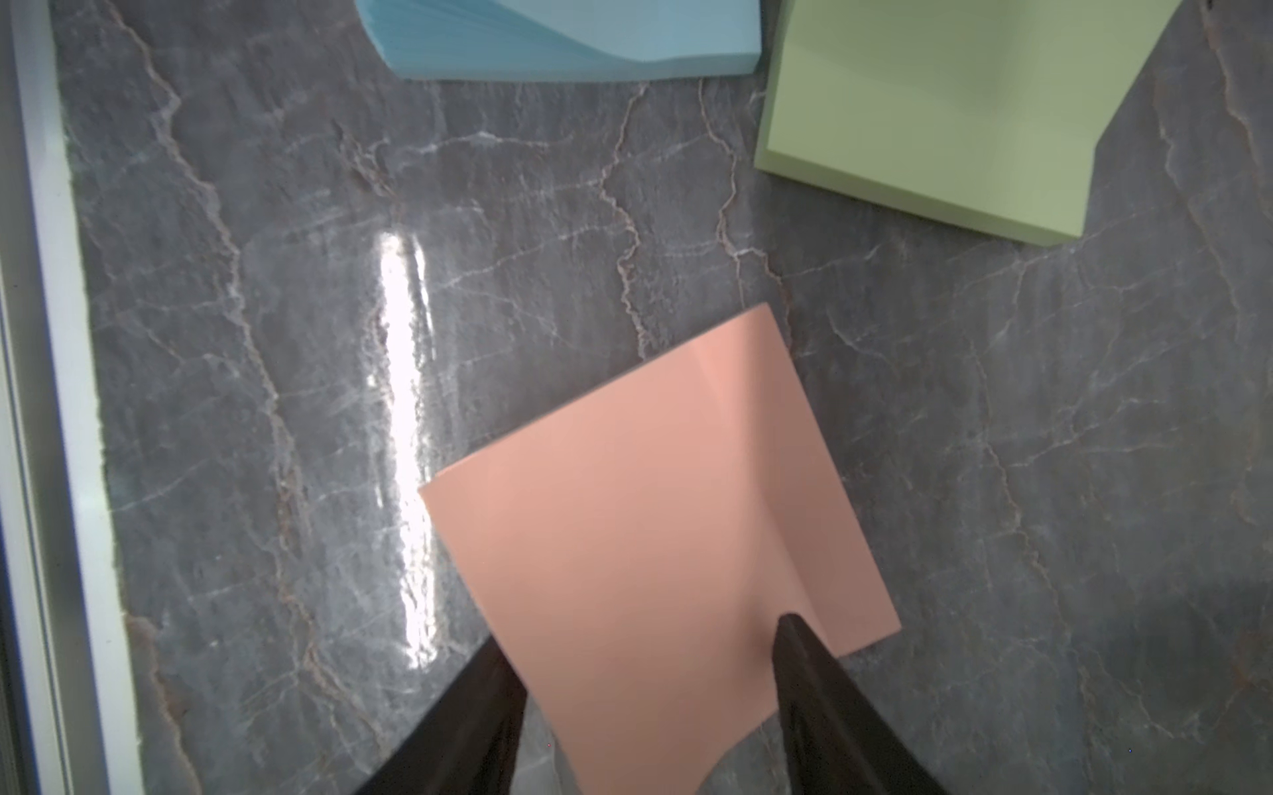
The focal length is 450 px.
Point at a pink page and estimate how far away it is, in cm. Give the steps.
Location: (723, 523)
Edges: (510, 660), (842, 488)
Span in the image = √((842 - 510)² + (660 - 488)²) = 374 px
Real span ≈ 8.2 cm
Distance from the camera = focal length · real span / span in the image = 450 · 8.2 / 374 = 9.9 cm
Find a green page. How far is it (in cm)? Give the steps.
Location: (939, 108)
Edges: (775, 51), (1108, 122)
Span in the image = √((1108 - 775)² + (122 - 51)²) = 340 px
Real span ≈ 7.7 cm
Distance from the camera = focal length · real span / span in the image = 450 · 7.7 / 340 = 10.2 cm
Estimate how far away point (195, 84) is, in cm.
9.2
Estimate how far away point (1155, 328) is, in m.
0.12
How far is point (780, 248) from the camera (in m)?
0.11
